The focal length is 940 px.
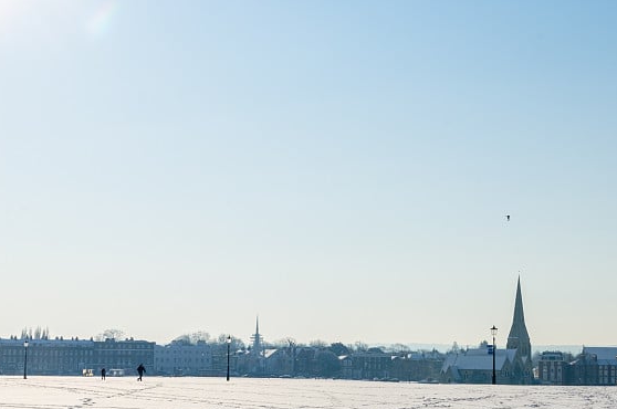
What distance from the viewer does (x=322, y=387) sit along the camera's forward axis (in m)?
33.3

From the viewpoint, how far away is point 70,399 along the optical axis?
22.4 metres

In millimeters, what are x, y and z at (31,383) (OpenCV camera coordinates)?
(-10075, 6506, 34388)

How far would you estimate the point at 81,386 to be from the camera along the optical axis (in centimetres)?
3175

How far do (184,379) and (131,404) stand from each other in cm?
2270

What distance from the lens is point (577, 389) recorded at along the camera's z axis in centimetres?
3604

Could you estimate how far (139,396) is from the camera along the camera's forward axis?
24.9 meters

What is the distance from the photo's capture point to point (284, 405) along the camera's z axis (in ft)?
69.7

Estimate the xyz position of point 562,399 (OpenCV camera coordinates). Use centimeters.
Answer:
(727, 559, 2652)

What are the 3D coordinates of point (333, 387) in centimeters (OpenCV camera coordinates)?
(89, 659, 3362)

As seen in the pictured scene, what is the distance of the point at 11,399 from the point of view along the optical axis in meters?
21.6

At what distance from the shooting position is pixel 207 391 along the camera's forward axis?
28.1 metres

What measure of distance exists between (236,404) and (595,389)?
1939 cm

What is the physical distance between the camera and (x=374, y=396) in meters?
26.8

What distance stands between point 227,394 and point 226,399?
3311 mm
